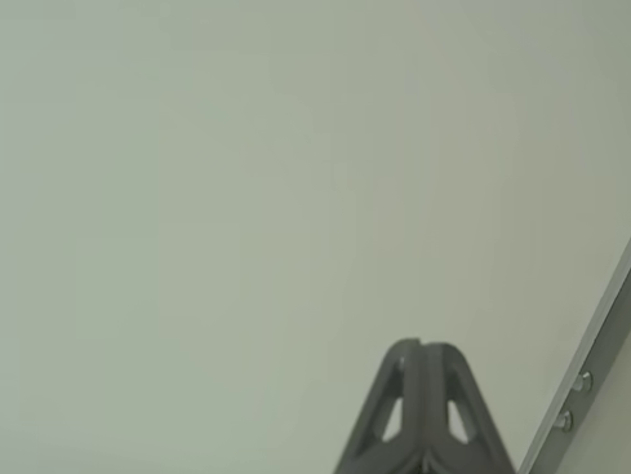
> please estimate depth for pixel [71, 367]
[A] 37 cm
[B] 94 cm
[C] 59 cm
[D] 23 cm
[B]
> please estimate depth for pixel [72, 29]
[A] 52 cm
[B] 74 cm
[B]
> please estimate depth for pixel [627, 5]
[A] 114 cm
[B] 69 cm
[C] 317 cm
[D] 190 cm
[B]
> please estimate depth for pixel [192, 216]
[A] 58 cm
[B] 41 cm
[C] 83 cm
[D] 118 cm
[C]
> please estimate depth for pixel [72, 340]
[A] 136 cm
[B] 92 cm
[B]
